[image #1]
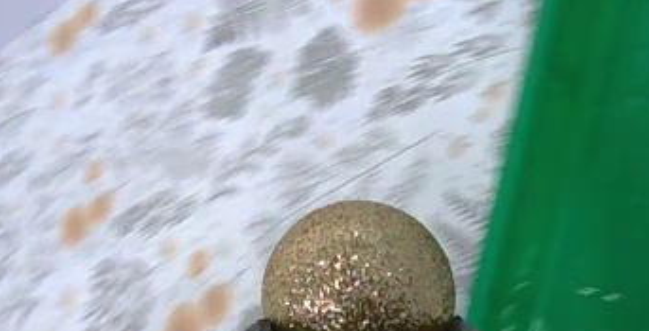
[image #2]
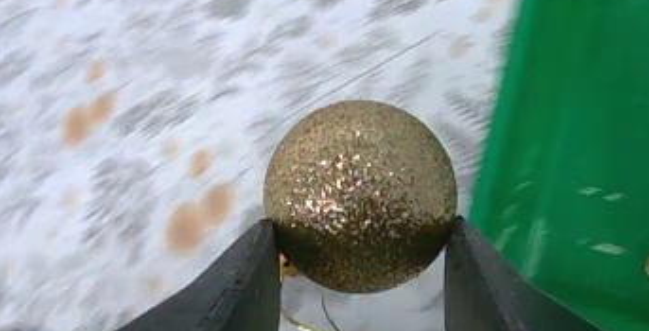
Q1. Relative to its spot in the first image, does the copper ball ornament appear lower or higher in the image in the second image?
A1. higher

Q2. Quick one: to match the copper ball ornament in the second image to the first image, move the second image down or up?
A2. down

